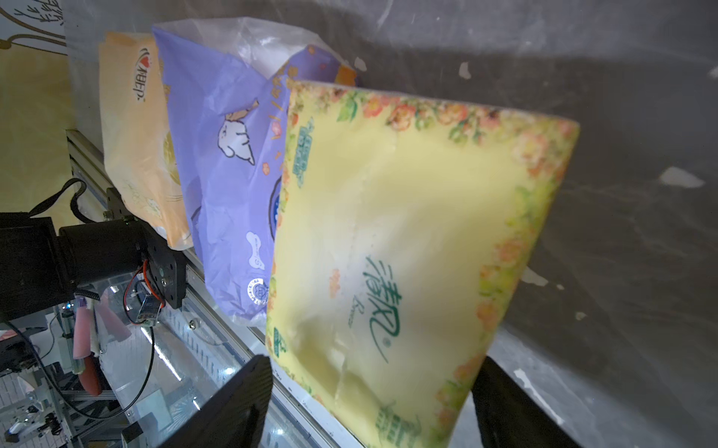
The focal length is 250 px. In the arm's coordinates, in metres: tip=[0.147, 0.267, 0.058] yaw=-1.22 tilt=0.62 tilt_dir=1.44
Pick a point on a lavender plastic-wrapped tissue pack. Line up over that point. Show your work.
Lavender plastic-wrapped tissue pack: pixel (228, 61)
Where the gripper would land: (368, 368)
Gap right in the image ≈ -0.076 m
Gap up in the image ≈ 0.114 m
Image right, in the arm's axes = (cos(yaw), sin(yaw)) = (cos(-1.22), sin(-1.22)) = (0.344, -0.939)
Image up, in the arm's axes = (-sin(yaw), cos(yaw)) = (0.939, 0.344)
Move = gap right × image right + gap up × image up = -0.076 × (0.344, -0.939) + 0.114 × (0.939, 0.344) = (0.081, 0.111) m
New position = tip + move = (0.147, 0.267) + (0.081, 0.111) = (0.228, 0.378) m
Length of the move = √(0.081² + 0.111²) = 0.137 m
Lined up to begin with (within 0.02 m)? 0.137 ≥ 0.02, so no
